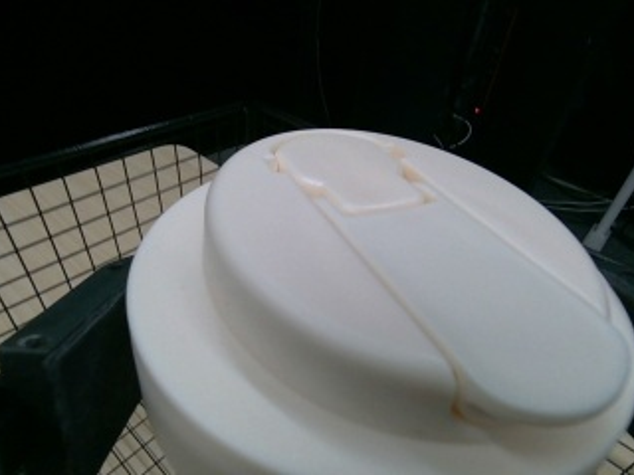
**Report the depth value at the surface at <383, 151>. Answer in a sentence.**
Seen from the camera, the surface at <383, 151> lies at a depth of 92 millimetres.

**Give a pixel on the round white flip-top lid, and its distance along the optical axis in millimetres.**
<395, 287>, 62 millimetres

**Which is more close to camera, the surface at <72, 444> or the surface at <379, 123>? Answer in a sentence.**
Of the surface at <72, 444> and the surface at <379, 123>, the camera is closer to the surface at <72, 444>.

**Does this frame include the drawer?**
No

